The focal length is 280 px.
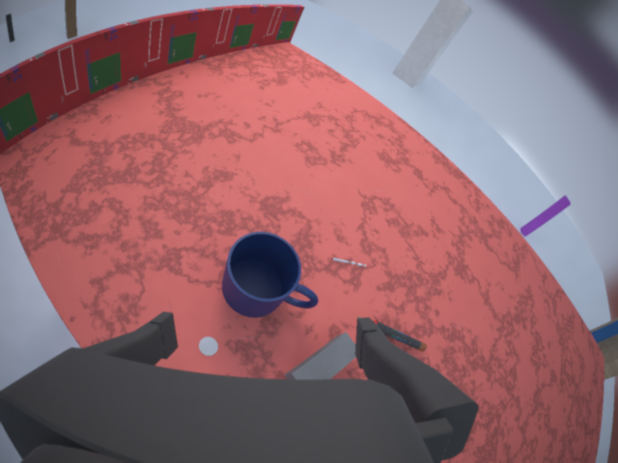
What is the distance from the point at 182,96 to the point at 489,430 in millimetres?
903

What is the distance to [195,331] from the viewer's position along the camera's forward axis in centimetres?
30.9

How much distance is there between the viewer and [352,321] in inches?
15.44

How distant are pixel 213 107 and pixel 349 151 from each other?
0.993ft

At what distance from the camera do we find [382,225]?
51.5 cm

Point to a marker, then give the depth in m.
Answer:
[401,337], 0.390 m

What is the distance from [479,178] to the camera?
2.279 m

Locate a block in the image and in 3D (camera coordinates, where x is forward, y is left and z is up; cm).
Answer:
(325, 360), at (31.7, -2.0, -15.6)

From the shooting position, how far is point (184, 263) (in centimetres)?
34.7

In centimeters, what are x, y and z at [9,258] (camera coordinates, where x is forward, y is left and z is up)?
(66.6, 119.6, -10.6)

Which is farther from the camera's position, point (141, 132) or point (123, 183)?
point (141, 132)

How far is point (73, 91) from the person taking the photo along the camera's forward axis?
363 mm

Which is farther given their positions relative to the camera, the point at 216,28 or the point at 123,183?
the point at 216,28

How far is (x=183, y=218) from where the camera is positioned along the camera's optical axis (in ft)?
1.241

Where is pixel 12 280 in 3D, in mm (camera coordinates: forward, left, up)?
(641, 1138, -187)

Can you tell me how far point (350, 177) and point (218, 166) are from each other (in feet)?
0.833

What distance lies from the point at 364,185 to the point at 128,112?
0.494 meters

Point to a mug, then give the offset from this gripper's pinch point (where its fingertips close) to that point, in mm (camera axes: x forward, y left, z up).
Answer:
(264, 276), offset (248, 38, -10)

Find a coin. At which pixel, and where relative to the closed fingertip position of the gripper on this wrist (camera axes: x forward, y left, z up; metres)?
(208, 345), offset (0.176, 0.098, -0.086)

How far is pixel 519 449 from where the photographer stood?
35.2cm
